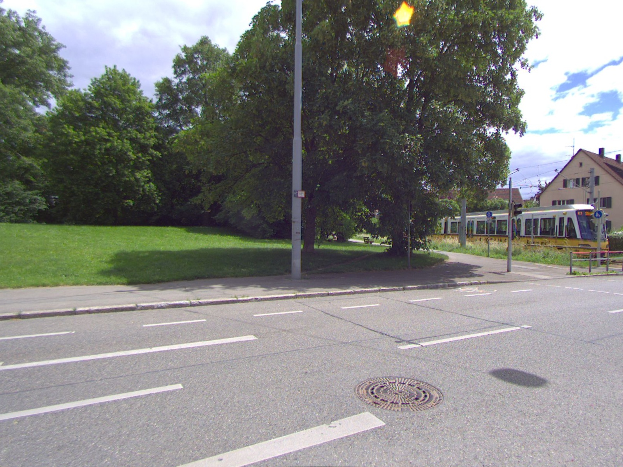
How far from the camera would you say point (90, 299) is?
7924 mm

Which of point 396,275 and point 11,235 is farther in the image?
point 11,235

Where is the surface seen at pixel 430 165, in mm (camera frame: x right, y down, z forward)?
(4014, -2222, 12874)

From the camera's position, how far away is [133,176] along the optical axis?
34380 millimetres

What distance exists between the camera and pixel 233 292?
920 cm

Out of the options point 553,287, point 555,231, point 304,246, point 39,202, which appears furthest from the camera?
point 39,202

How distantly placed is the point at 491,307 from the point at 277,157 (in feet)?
37.3

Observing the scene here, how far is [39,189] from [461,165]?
137 feet

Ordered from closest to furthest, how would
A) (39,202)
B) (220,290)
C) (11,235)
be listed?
(220,290) < (11,235) < (39,202)

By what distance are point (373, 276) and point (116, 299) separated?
24.7ft

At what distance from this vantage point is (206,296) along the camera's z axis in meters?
8.79

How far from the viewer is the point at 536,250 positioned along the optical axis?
24.1m

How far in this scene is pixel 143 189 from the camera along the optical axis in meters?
35.3

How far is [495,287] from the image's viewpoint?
1111 cm

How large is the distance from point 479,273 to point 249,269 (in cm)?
859

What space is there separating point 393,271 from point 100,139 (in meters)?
29.8

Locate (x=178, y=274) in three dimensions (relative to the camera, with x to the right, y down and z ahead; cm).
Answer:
(-400, 120, 1164)

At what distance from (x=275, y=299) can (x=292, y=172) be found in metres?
4.59

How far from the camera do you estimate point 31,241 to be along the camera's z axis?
18.8 meters

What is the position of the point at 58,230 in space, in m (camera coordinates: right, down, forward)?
(-15.97, -0.16, 24.79)

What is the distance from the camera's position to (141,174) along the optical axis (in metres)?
35.5

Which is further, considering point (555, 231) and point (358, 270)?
point (555, 231)

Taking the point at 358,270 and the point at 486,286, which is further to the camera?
the point at 358,270
